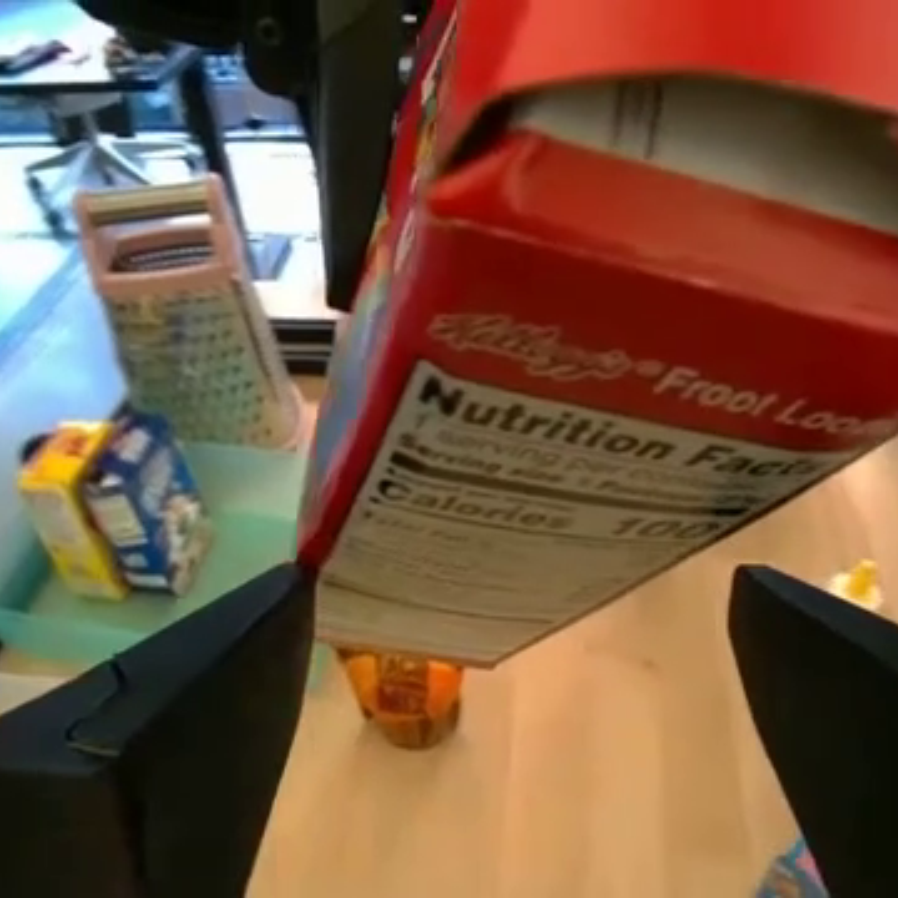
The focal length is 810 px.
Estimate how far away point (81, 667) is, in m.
0.573
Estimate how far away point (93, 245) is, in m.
0.615
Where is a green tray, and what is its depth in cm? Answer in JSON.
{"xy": [46, 622], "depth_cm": 53.9}
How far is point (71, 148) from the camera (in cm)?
327.9
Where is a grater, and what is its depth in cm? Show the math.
Position in the image: (163, 240)
Edge pixels: (116, 341), (259, 297)
Span in the image = sqrt((259 - 116)^2 + (341 - 297)^2) = 150 px
Actual span: about 11.9 cm
Depth = focal length * actual span / span in the image = 810 * 11.9 / 150 = 64.3 cm
